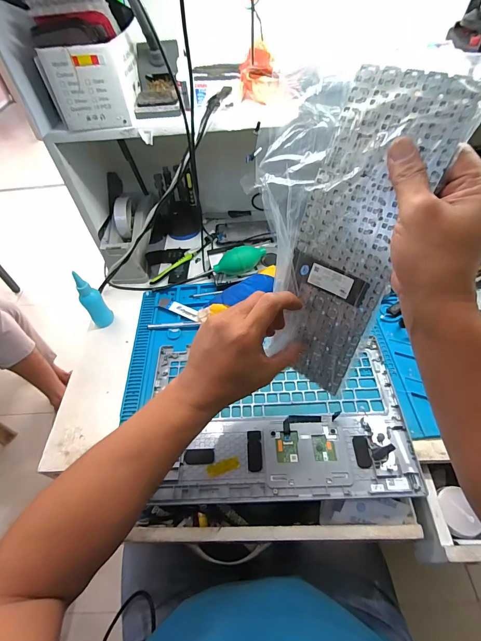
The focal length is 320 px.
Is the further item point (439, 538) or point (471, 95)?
point (439, 538)

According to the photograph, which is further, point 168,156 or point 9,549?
point 168,156

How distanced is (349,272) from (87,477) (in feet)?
1.05

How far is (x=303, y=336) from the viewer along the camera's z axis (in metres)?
0.38

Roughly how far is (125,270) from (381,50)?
1.833 ft

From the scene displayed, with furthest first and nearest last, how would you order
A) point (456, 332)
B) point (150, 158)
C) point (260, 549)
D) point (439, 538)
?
point (150, 158), point (260, 549), point (439, 538), point (456, 332)

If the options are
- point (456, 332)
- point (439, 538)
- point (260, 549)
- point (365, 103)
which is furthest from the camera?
point (260, 549)

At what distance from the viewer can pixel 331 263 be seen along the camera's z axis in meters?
0.32

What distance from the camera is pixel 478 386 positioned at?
24.1cm

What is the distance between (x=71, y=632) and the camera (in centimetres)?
88.1

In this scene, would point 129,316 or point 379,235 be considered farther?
point 129,316

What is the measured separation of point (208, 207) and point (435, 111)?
0.57 m

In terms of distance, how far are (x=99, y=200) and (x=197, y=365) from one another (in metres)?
0.47

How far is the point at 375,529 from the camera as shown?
1.283 feet

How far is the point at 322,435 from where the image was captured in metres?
0.44

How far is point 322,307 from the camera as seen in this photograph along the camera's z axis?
0.34 metres

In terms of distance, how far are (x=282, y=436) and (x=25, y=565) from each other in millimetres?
300

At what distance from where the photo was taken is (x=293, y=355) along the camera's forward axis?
0.37m

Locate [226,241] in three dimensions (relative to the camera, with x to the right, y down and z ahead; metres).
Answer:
(-0.031, -0.177, 0.708)

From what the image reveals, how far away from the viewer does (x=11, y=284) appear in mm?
1643

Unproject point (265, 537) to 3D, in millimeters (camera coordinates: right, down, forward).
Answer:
(31, 268, 390)

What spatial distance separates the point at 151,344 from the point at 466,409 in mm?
452

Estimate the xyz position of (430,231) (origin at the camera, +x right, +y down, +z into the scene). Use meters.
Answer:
(0.137, -0.064, 0.227)
